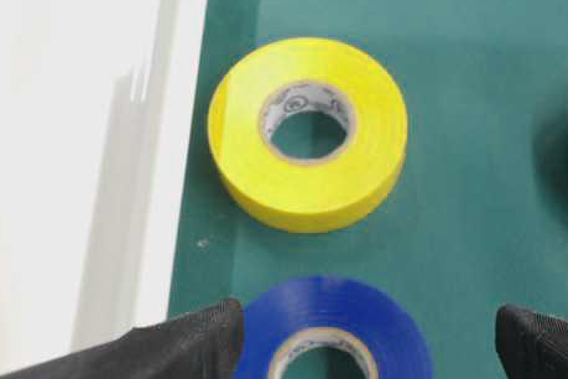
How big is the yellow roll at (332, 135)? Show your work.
Physical span ≈ 7.3 cm
Edge pixels: (208, 135), (406, 135)
Span in pixels = 406 - 208 = 198 px
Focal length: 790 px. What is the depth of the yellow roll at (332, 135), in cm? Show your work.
Distance from the camera = focal length · physical span / span in pixels = 790 · 7.3 / 198 = 29.1 cm
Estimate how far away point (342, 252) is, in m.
0.296
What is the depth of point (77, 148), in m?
0.305
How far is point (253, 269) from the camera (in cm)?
29.3
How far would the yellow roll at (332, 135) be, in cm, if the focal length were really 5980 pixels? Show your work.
Distance from the camera = focal length · physical span / span in pixels = 5980 · 7.3 / 198 = 220.5 cm
